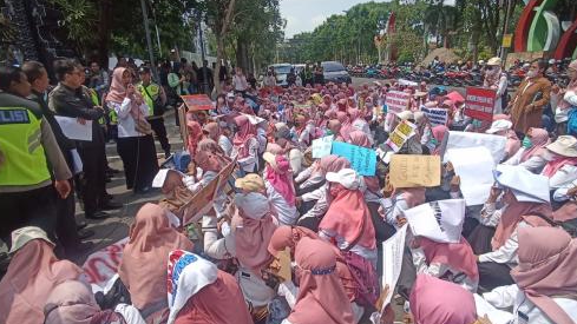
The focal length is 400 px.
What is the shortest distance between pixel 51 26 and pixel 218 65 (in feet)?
21.6

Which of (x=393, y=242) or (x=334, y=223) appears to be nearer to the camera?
(x=393, y=242)

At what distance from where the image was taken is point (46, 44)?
5355 millimetres

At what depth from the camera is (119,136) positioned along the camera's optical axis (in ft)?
18.3

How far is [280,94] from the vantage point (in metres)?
12.3

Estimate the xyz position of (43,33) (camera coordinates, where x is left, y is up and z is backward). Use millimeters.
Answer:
(3319, 1736, -5409)

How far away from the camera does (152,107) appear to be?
6387 millimetres

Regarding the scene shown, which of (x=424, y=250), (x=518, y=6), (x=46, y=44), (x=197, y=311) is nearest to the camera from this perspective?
(x=197, y=311)

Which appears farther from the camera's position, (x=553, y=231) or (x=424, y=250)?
(x=424, y=250)

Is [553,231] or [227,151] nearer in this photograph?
[553,231]

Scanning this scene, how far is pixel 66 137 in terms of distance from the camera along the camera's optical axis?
4113mm

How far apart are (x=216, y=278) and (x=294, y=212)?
79.1 inches

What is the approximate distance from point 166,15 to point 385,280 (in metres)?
12.4

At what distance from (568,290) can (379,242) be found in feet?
7.29

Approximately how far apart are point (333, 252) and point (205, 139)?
3.17 m

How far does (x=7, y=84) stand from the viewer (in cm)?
317

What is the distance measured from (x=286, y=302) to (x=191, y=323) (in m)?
0.82

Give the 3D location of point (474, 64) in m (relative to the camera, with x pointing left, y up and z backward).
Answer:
(-12.20, 6.40, -26.20)

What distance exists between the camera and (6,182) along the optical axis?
10.1 feet

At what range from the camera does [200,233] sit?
389cm

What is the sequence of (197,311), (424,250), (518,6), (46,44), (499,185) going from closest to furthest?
(197,311), (424,250), (499,185), (46,44), (518,6)

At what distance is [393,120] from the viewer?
718 centimetres

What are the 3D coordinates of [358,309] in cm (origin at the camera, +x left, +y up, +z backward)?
(-49, -105, -279)
